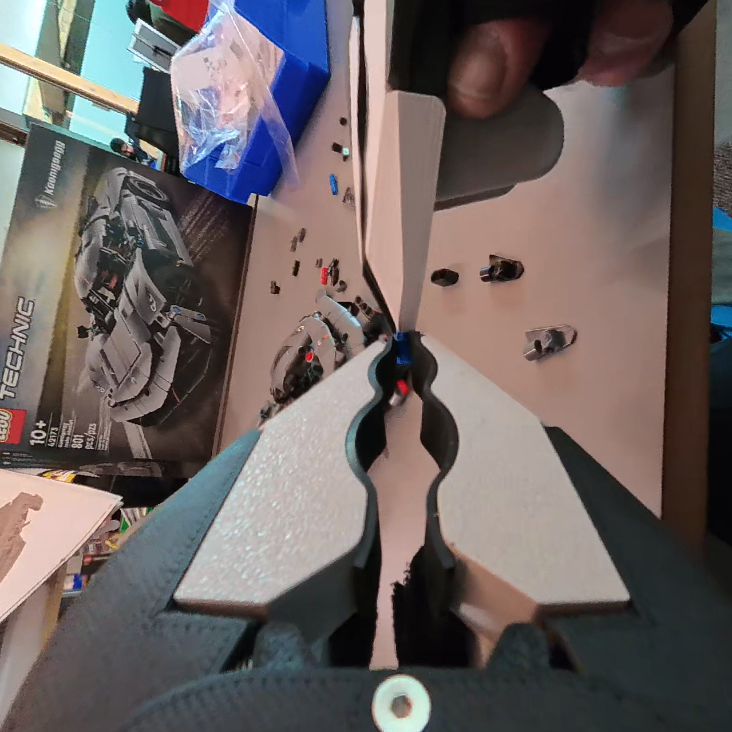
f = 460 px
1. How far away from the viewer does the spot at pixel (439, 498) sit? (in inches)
3.0 inches
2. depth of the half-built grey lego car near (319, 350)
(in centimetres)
28.7 centimetres
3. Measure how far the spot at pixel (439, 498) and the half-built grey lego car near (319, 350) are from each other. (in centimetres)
21.6 centimetres
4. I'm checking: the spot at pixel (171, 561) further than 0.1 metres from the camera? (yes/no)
no
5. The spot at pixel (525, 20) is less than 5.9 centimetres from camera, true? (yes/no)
no
